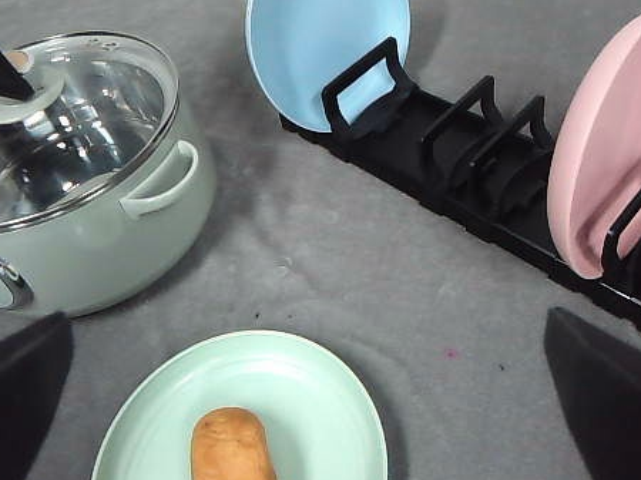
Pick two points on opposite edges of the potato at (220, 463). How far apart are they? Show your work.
True span ≈ 5.2 cm
Edges: (191, 463), (272, 463)
Span in pixels = 272 - 191 = 81 px
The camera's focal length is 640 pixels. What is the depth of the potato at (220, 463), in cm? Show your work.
Depth = focal length · true span / span in pixels = 640 · 5.2 / 81 = 41.1 cm
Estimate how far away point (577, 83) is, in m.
0.68
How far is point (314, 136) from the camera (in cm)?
66.6
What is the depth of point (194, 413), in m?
0.48
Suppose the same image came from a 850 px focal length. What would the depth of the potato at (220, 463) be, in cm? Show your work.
Depth = focal length · true span / span in pixels = 850 · 5.2 / 81 = 54.6 cm
